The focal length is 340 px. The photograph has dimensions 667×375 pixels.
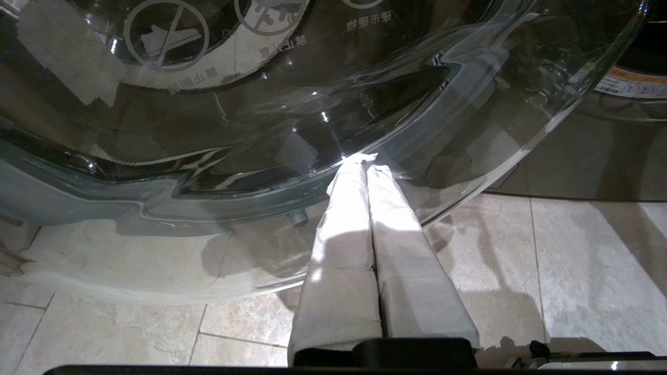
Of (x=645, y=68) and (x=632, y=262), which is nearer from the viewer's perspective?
(x=645, y=68)

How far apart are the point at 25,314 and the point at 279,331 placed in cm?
53.9

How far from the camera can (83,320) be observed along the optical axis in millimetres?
699

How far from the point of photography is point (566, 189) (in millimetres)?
717

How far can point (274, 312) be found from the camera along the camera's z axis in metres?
0.686

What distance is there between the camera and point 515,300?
67.8cm

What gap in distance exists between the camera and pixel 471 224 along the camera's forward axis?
753mm

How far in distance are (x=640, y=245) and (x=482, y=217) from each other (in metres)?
0.326

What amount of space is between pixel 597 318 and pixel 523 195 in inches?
10.83

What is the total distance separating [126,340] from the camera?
67.8 cm

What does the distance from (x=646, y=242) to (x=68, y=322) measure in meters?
1.225

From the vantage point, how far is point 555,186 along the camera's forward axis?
2.337 ft

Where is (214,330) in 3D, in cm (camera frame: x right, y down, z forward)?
(-23.4, 27.4, 67.5)

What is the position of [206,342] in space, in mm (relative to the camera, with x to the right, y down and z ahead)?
(-248, 294, 668)

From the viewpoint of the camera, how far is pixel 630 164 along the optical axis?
2.028 ft

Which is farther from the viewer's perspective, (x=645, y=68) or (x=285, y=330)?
(x=285, y=330)

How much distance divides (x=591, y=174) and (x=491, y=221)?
8.11 inches

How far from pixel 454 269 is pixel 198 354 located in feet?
1.778

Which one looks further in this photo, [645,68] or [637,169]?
[637,169]

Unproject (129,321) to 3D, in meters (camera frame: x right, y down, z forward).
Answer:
(-0.416, 0.261, 0.692)

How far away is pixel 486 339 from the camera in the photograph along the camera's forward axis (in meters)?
0.653
